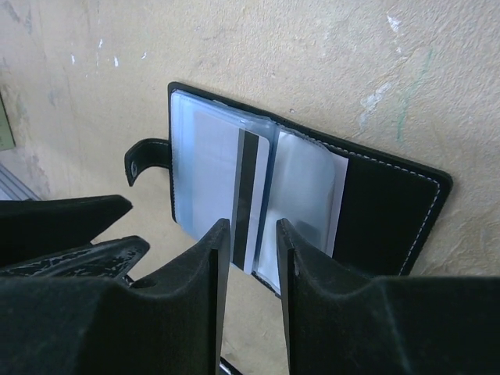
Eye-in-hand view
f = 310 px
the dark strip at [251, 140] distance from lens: 15 cm
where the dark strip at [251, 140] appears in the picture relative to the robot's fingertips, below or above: above
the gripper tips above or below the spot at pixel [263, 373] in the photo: above
